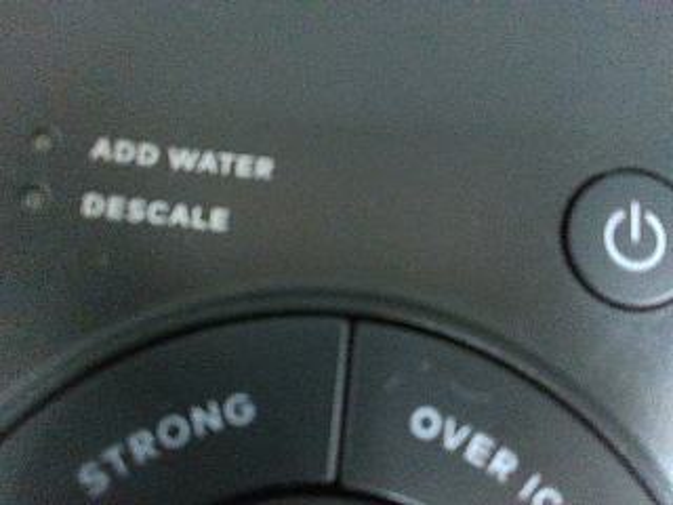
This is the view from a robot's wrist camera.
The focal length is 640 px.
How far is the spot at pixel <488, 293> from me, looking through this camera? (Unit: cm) 5.4 cm.
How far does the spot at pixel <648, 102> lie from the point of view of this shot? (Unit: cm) 5.8 cm.
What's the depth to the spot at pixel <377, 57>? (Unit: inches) 2.2 in.
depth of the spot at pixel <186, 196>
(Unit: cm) 5.3 cm.
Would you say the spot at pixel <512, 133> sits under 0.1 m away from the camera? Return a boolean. True
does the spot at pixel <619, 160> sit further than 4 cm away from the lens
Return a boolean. True
